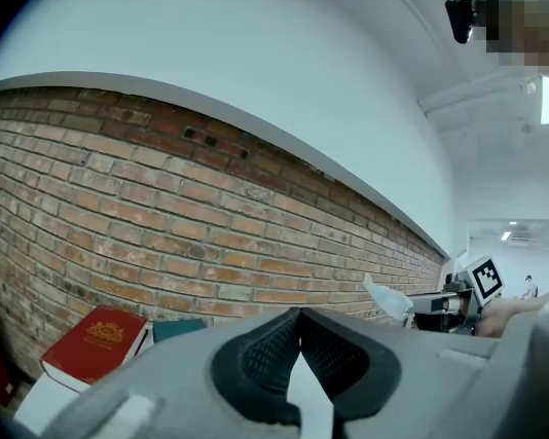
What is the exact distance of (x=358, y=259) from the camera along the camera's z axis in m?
0.71

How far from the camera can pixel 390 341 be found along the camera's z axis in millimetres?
42

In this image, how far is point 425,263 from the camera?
115.4 cm

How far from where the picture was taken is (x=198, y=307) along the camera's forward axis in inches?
17.34

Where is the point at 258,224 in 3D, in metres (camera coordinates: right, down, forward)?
(-0.055, 0.017, 0.532)

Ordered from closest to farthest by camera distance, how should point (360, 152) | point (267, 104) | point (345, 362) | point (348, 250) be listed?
point (345, 362)
point (267, 104)
point (360, 152)
point (348, 250)

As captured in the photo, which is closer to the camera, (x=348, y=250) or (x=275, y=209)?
(x=275, y=209)

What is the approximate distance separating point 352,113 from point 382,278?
37.60 inches

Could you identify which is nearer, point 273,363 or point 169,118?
point 273,363

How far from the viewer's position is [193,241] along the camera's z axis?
1.488ft

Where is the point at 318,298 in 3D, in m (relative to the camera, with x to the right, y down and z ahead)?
(0.188, 0.350, 0.611)

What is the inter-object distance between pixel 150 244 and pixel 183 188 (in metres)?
0.19

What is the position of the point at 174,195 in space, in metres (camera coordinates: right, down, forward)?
(-0.303, -0.075, 0.439)

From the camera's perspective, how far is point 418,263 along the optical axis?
1.07m

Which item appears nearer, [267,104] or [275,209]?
[267,104]

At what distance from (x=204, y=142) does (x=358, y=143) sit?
573 mm

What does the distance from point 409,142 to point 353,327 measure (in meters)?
1.29

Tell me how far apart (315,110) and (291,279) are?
2.044 feet

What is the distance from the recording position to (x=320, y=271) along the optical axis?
0.62m

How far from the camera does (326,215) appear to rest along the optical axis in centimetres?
64.3

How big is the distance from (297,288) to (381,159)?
706mm

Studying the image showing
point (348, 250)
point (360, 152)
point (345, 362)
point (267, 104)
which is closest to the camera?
point (345, 362)

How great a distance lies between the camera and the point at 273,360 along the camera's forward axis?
0.201 ft
